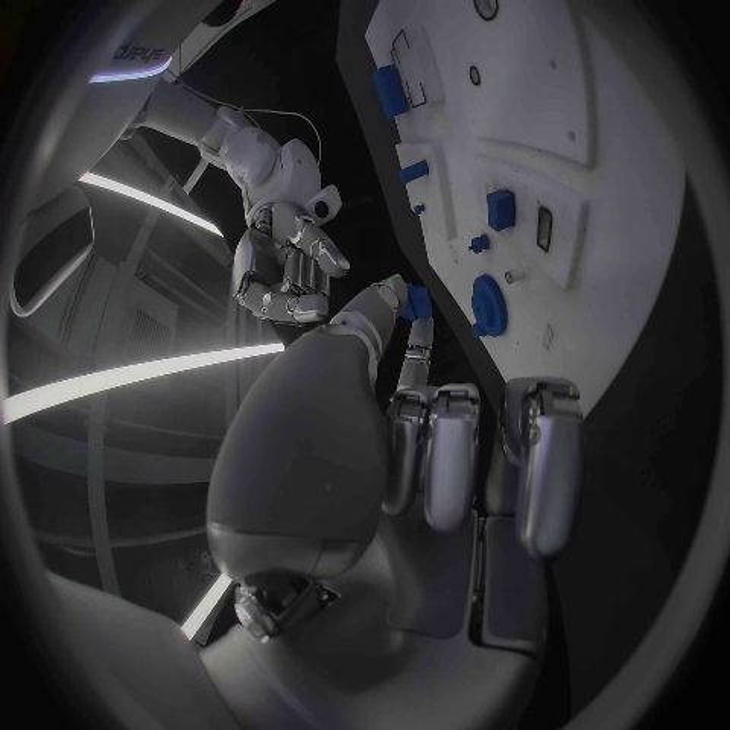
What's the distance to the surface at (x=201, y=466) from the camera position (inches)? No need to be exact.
75 inches
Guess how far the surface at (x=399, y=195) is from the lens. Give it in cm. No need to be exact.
44 centimetres
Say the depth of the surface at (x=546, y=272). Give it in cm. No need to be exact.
11 centimetres
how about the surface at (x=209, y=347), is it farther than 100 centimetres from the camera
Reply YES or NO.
YES
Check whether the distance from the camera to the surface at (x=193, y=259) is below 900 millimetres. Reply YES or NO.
NO
